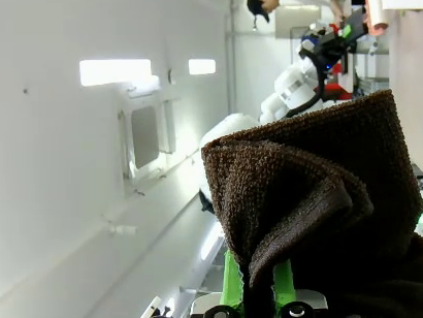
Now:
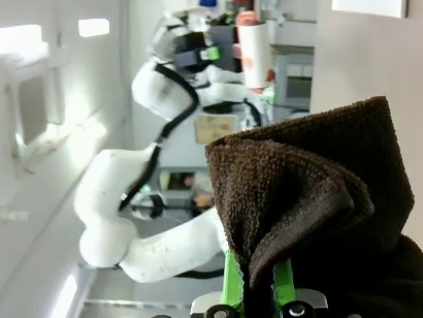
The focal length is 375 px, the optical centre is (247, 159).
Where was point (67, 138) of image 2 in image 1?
[177, 168]
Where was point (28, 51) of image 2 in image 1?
[140, 81]
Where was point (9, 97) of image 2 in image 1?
[122, 123]
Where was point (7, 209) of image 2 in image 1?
[115, 223]
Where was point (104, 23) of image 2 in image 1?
[211, 63]
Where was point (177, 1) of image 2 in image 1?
[281, 43]
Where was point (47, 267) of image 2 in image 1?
[149, 284]
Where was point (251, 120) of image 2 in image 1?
hidden
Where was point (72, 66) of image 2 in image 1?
[183, 102]
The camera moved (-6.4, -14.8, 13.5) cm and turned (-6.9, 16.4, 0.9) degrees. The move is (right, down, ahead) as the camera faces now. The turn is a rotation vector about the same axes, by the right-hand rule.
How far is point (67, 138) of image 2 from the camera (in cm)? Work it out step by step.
In image 1: (177, 168)
Lens distortion: too large to triangulate
Estimated depth ≈ 344.1 cm
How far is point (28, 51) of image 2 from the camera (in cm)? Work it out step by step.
In image 1: (140, 81)
Lens distortion: too large to triangulate
Estimated depth ≈ 257.0 cm
